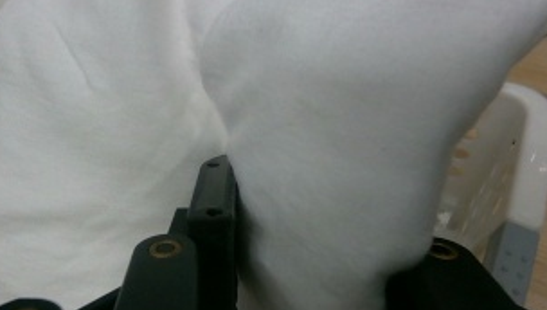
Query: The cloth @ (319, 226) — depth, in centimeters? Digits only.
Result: 7.0
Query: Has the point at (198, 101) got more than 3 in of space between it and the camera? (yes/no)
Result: Yes
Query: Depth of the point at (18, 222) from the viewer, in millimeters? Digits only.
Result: 113
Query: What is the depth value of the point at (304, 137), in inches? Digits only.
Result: 2.7
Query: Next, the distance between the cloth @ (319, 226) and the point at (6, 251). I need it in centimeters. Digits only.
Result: 10.4
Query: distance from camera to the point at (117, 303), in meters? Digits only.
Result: 0.054
